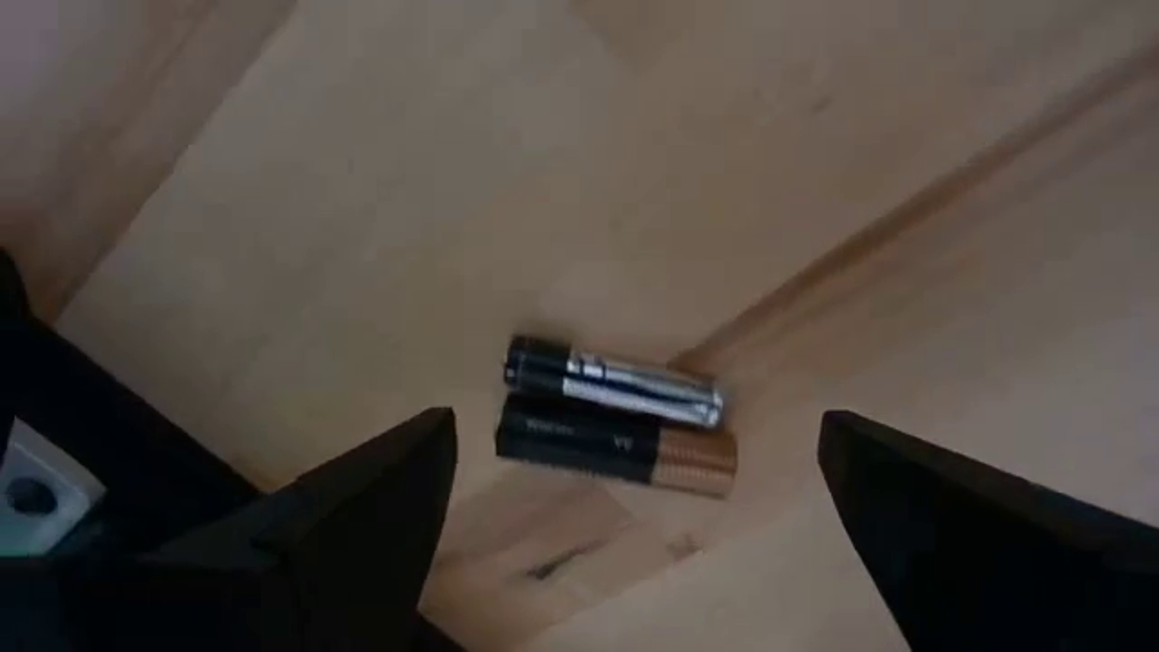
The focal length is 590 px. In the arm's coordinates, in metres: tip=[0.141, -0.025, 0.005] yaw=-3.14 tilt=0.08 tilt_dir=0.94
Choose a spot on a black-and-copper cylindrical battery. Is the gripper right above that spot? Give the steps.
Black-and-copper cylindrical battery: pixel (565, 433)
Spot straight below the gripper: (636, 415)
Gap right in the image ≈ -0.014 m
Gap up in the image ≈ -0.003 m
Image right, in the arm's axes = (cos(yaw), sin(yaw)) = (cos(-3.14), sin(-3.14)) = (-1.000, -0.002)
Image up, in the arm's axes = (-sin(yaw), cos(yaw)) = (0.002, -1.000)
Move = gap right × image right + gap up × image up = -0.014 × (-1.000, -0.002) + (-0.003) × (0.002, -1.000) = (0.014, 0.003) m
Target = tip + move = (0.141, -0.025) + (0.014, 0.003) = (0.155, -0.022) m
Length of the move = √(0.014² + 0.003²) = 0.014 m
Lined up (within 0.02 m)? 0.014 < 0.02, so yes
